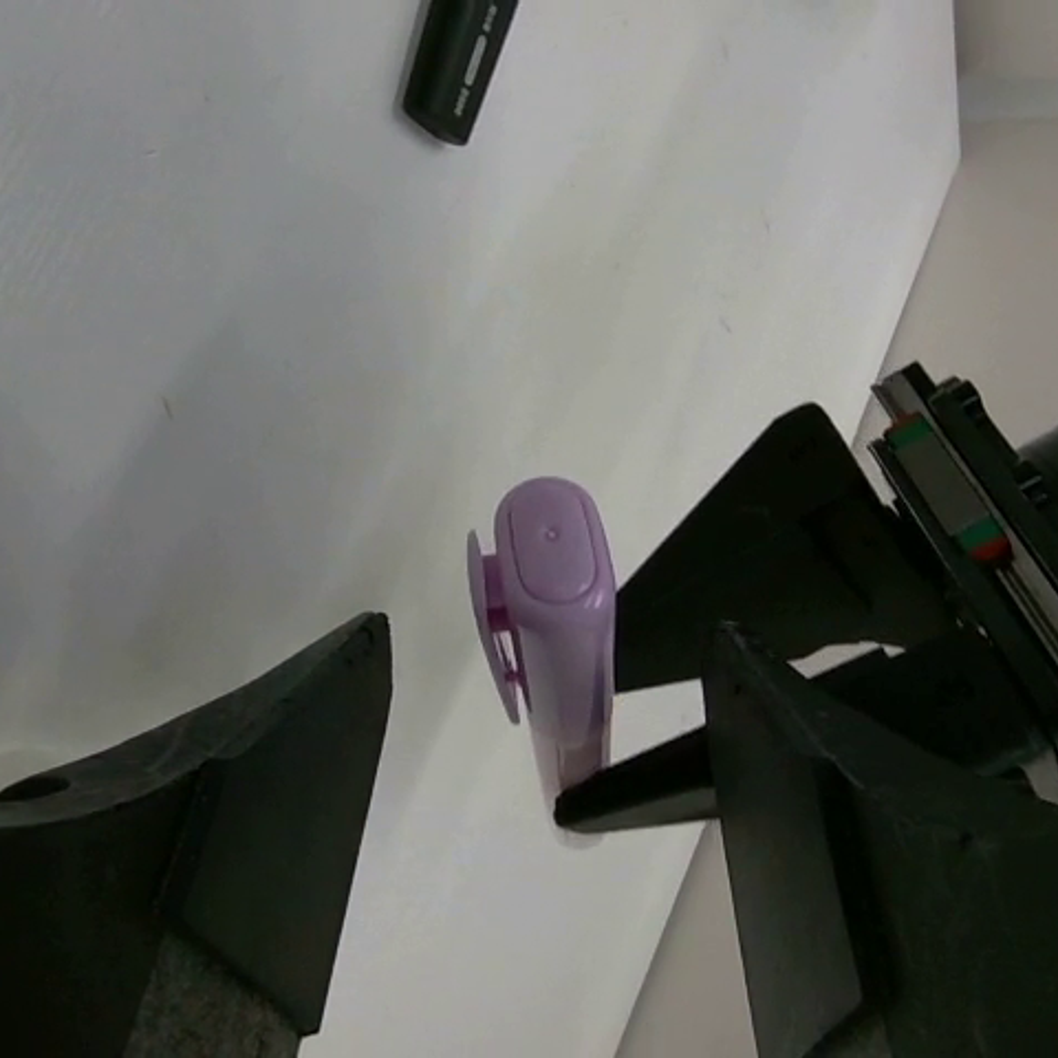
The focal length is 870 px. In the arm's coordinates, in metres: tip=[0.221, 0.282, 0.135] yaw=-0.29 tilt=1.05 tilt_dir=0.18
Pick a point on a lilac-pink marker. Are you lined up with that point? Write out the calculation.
Lilac-pink marker: at (545, 589)
Going straight down, the gripper lands at: (127, 477)
Gap right in the picture ≈ -0.026 m, after correcting for the viewing angle (in raw pixels, the point is right of the landing spot)
Gap up in the picture ≈ 0.027 m, after correcting for the viewing angle (in raw pixels, the point is below the landing spot)
Picture right, in the arm's axes = (cos(yaw), sin(yaw)) = (cos(-0.29), sin(-0.29)) = (0.958, -0.286)
Picture up, in the arm's axes = (-sin(yaw), cos(yaw)) = (0.286, 0.958)
Move = gap right × picture right + gap up × picture up = -0.026 × (0.958, -0.286) + 0.027 × (0.286, 0.958) = (-0.017, 0.033) m
Target = tip + move = (0.221, 0.282) + (-0.017, 0.033) = (0.204, 0.315) m
Length of the move = √((-0.017)² + 0.033²) = 0.037 m
Lined up (within 0.02 m)? 0.037 ≥ 0.02, so no
